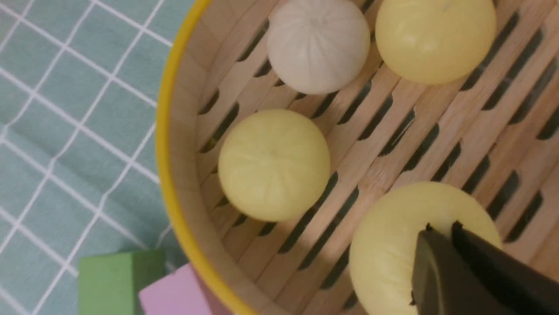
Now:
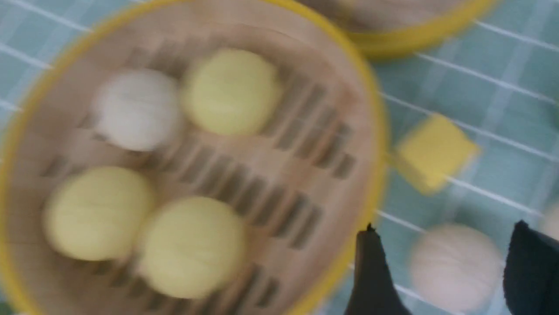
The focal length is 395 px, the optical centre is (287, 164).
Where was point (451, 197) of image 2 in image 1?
out of view
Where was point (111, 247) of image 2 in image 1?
[294, 208]
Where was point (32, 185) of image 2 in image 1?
[193, 124]
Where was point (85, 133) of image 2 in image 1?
[246, 68]
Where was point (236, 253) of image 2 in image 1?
hidden
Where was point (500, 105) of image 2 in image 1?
out of view
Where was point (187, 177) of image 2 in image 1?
[367, 133]
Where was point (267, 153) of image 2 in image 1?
[473, 114]
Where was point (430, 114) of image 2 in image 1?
out of view
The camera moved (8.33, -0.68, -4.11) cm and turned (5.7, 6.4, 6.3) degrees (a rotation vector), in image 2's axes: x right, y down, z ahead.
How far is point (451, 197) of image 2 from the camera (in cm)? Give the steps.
Same point in image 1: out of view, so can't triangulate
Estimated depth ≈ 27.1 cm
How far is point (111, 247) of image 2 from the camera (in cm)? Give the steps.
Same point in image 1: (294, 208)
Lens distortion: small
Corrected for the turn = (294, 208) rotated by (-5.7, -6.4, -6.3) degrees = (257, 250)
Disparity in x = 257 - 111 = 146 px
Pixels from centre = 257 - 287 = -30 px
Depth = (focal length × move right - pixels from centre × move ahead) / disparity = (395 × 8.33 - (-30) × (-4.11)) / 146 = (3290.35 - 123.3) / 146 = 3167.05 / 146 = 21.7 cm
